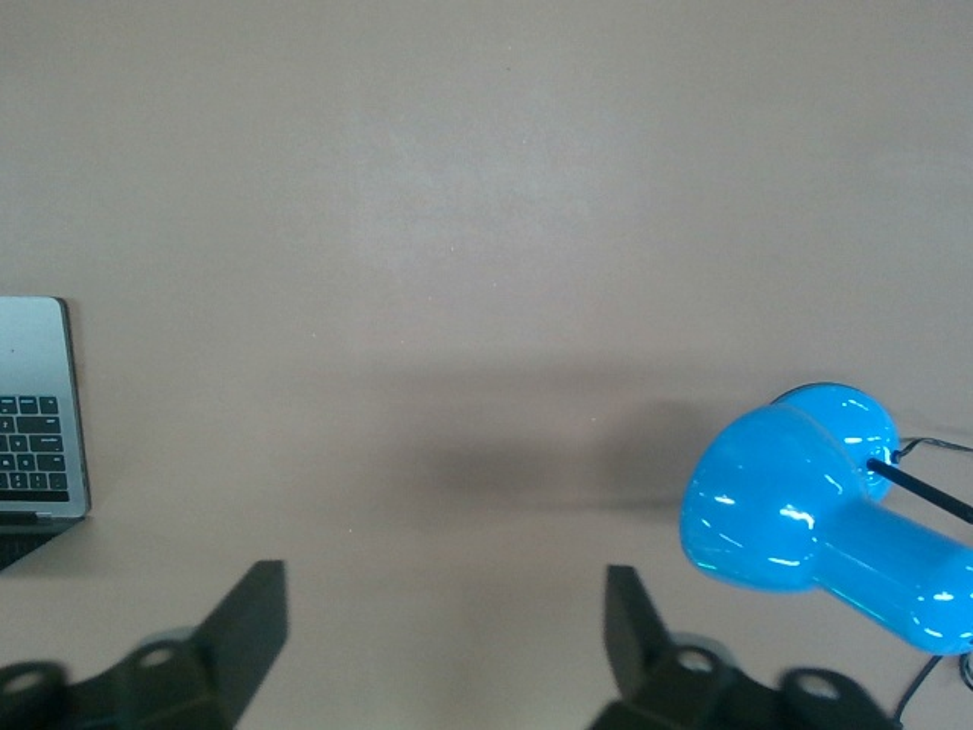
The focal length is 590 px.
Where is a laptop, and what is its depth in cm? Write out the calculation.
Pixel: (46, 501)
Edge pixels: (44, 297), (44, 542)
Apparent span = 542 − 297 = 245 px
Actual span ≈ 22.3 cm
Depth = focal length × actual span / apparent span = 590 × 22.3 / 245 = 53.7 cm
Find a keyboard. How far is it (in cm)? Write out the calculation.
Pixel: (32, 444)
Edge pixels: (34, 396), (34, 501)
Apparent span = 501 − 396 = 105 px
Actual span ≈ 10.3 cm
Depth = focal length × actual span / apparent span = 590 × 10.3 / 105 = 57.9 cm
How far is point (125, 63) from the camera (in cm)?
50.1
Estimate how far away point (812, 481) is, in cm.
31.2
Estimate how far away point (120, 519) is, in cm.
57.0
